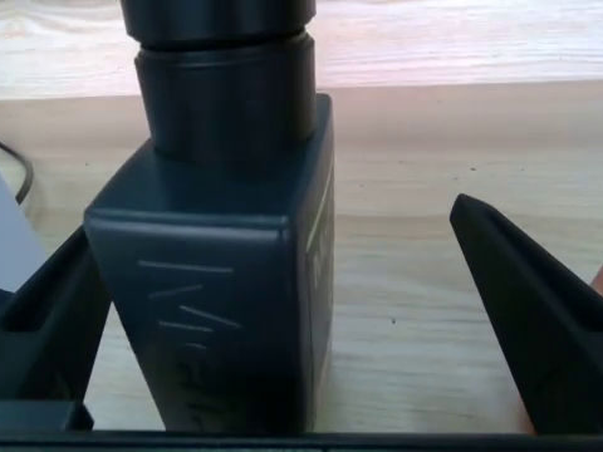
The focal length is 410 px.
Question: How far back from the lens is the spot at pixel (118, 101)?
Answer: Approximately 15 in.

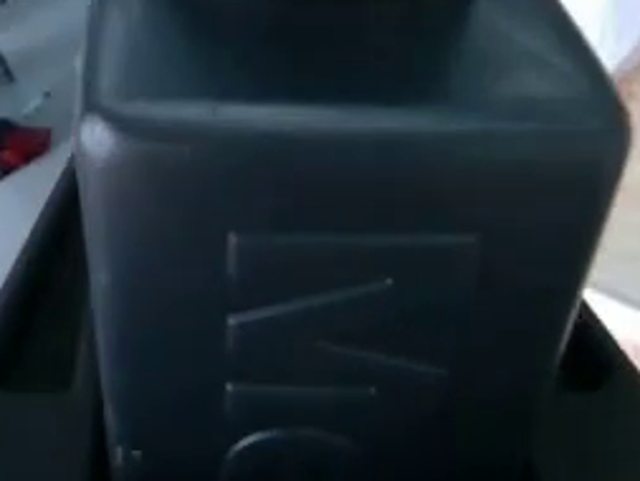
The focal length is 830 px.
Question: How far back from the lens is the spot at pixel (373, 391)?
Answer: Approximately 3 in.

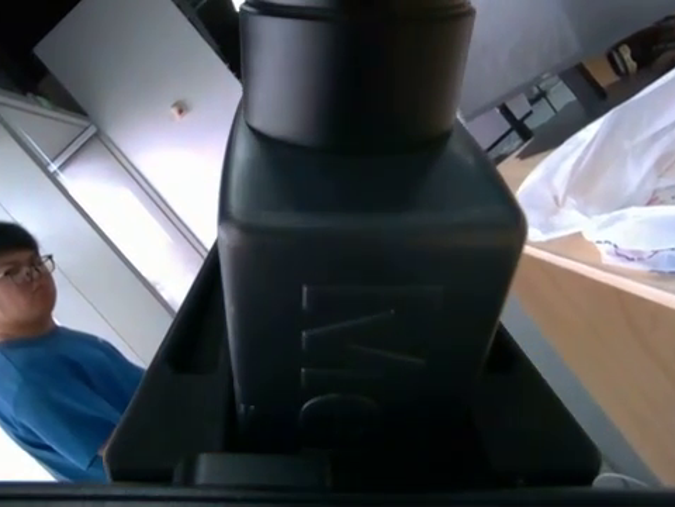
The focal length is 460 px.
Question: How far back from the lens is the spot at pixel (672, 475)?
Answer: Approximately 38 in.

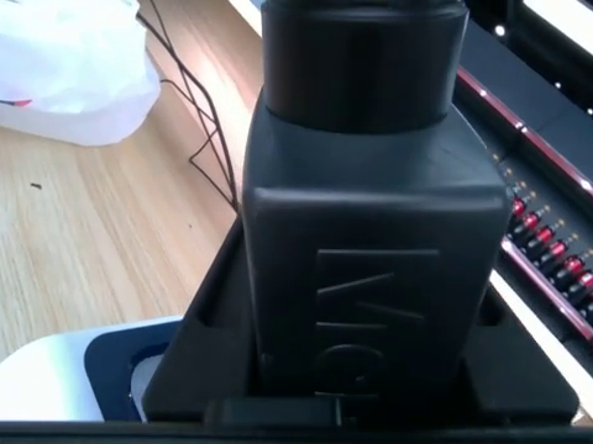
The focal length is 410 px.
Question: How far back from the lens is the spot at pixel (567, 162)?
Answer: Approximately 59 in.

